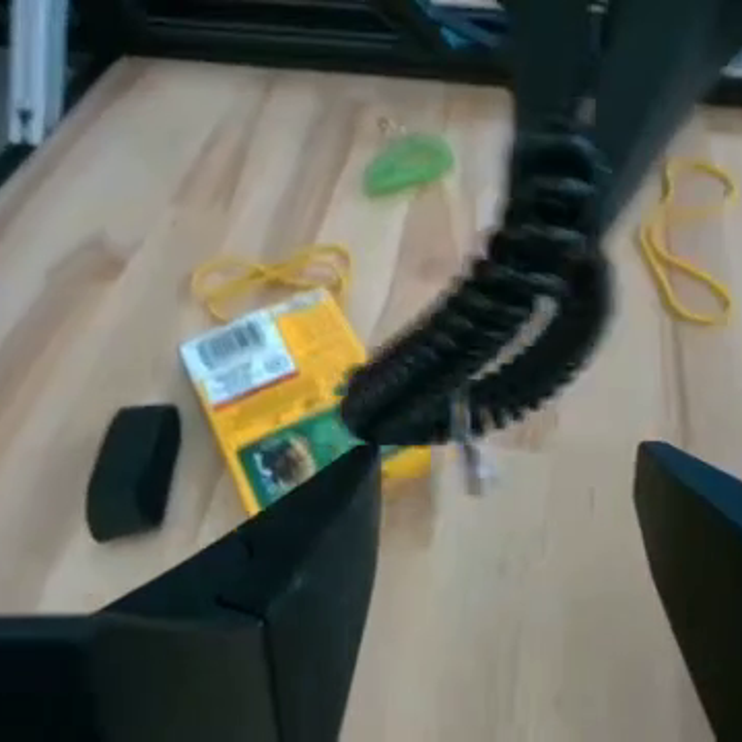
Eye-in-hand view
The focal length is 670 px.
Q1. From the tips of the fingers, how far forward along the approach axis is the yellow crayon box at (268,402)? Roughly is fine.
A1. Around 16 cm forward.

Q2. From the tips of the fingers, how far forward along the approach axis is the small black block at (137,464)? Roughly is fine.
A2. Around 12 cm forward.

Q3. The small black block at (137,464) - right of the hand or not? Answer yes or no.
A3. No

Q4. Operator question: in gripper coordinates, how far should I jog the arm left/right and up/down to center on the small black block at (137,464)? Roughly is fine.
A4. Move the gripper 13 cm left and 6 cm down.

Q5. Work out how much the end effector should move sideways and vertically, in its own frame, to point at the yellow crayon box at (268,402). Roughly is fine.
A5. The alignment correction needed for the yellow crayon box at (268,402) in the gripper's frame is 9 cm left and 6 cm down.

